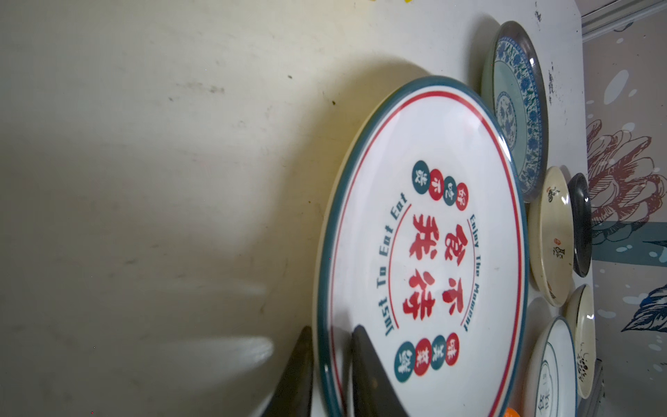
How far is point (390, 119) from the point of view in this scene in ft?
0.338

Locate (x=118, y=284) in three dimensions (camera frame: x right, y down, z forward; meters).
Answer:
(-0.057, 0.020, 0.063)

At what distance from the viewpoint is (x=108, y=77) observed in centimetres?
6.2

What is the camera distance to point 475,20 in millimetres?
201

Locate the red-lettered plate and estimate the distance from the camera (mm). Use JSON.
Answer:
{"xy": [426, 252], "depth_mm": 138}

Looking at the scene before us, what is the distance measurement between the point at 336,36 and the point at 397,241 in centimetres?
9.7

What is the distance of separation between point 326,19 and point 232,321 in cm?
12.1

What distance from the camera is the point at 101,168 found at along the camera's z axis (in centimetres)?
6.1

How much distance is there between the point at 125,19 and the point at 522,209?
0.247 metres

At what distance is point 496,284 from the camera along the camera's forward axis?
18.3cm

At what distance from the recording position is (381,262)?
0.379 feet

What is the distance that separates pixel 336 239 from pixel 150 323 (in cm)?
5.9

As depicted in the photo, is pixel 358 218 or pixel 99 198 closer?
pixel 99 198

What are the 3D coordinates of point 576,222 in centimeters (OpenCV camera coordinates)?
(41.3, 3.1, 39.5)

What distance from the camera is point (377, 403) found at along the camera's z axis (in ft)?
0.194

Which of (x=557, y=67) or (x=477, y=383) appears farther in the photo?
(x=557, y=67)

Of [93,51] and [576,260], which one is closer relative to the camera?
[93,51]

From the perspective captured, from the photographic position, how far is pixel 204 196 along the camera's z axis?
0.247 ft
